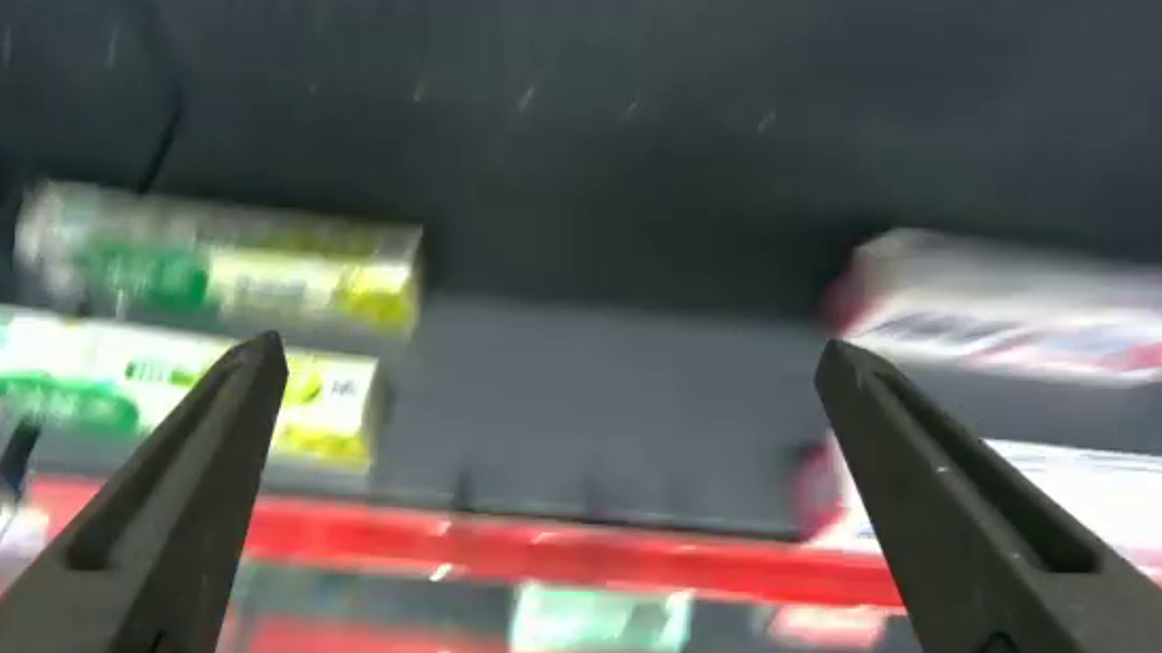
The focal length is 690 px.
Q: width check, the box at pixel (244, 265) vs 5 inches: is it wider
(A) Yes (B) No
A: (B)
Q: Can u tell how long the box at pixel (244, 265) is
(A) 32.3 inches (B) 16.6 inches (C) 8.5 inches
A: (C)
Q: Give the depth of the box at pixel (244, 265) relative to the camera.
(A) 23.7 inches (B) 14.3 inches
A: (B)
